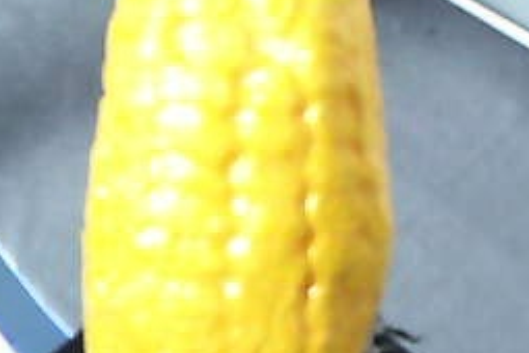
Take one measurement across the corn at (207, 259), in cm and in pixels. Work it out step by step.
Actual span ≈ 3.4 cm
Endpoints: (83, 256), (388, 265)
Span in the image = √((388 - 83)² + (265 - 256)²) = 305 px
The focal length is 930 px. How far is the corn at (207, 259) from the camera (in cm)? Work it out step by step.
Depth = focal length × actual span / span in the image = 930 × 3.4 / 305 = 10.4 cm
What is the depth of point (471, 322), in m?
0.439
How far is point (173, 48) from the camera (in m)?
0.100
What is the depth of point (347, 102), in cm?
10.1
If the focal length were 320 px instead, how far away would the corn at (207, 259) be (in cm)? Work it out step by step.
Depth = focal length × actual span / span in the image = 320 × 3.4 / 305 = 3.6 cm
